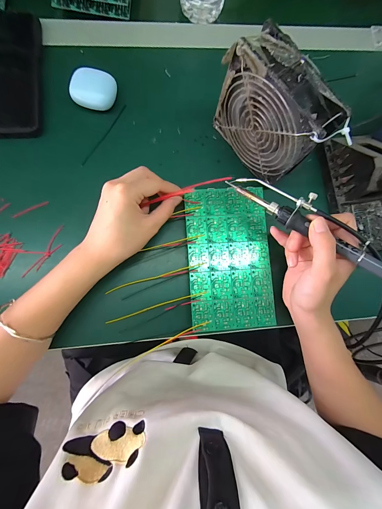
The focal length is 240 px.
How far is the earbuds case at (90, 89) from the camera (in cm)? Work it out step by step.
Opposite edges: (68, 89), (117, 89)
True span ≈ 6.3 cm
Span in the image = 117 - 68 = 49 px
Depth = focal length · true span / span in the image = 240 · 6.3 / 49 = 30.9 cm
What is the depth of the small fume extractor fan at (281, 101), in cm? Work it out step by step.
Opposite edges: (262, 26), (350, 143)
True span ≈ 16.6 cm
Span in the image = √((350 - 262)² + (143 - 26)²) = 146 px
Depth = focal length · true span / span in the image = 240 · 16.6 / 146 = 27.3 cm
